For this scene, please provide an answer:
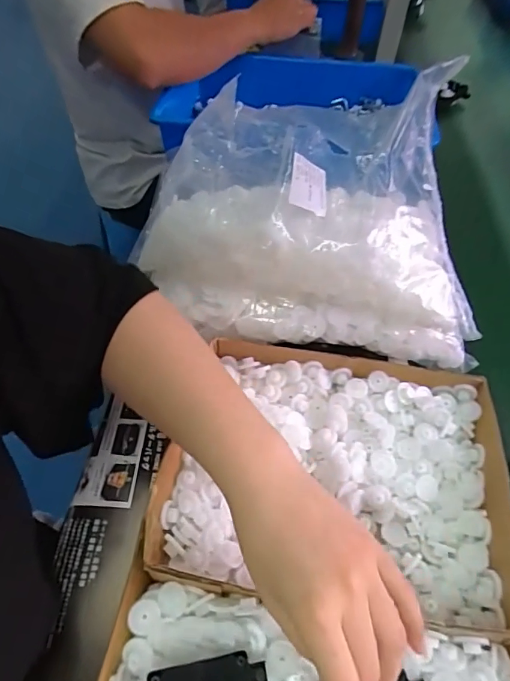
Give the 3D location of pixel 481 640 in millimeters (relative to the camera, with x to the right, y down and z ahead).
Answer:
(148, 196, 291)

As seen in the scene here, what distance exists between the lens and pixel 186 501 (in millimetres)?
349

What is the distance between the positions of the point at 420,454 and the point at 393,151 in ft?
0.907

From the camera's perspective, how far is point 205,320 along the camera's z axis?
17.25 inches

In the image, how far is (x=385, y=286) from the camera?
40.4cm

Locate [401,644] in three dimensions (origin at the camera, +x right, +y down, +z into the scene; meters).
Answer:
(0.081, 0.168, 0.246)

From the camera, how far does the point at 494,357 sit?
1.074 metres

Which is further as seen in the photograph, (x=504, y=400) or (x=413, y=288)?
(x=504, y=400)

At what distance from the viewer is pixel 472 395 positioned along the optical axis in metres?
0.403

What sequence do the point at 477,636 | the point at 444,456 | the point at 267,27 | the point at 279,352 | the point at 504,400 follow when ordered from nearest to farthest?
1. the point at 477,636
2. the point at 444,456
3. the point at 279,352
4. the point at 267,27
5. the point at 504,400

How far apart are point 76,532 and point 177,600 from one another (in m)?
0.111

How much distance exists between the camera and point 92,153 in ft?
2.879

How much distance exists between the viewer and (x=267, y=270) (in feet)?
1.365

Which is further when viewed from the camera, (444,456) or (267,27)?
(267,27)

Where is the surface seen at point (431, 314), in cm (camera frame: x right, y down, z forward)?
(16.4, -2.4, 41.4)

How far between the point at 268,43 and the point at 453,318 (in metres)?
0.558

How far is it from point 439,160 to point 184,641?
1227 millimetres

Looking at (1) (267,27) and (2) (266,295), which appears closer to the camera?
(2) (266,295)

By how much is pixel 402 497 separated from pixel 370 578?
131 millimetres

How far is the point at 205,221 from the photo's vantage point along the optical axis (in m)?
0.423

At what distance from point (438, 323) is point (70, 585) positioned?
379mm

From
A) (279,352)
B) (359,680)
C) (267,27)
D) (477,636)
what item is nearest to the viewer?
(359,680)

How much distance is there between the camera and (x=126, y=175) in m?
0.891
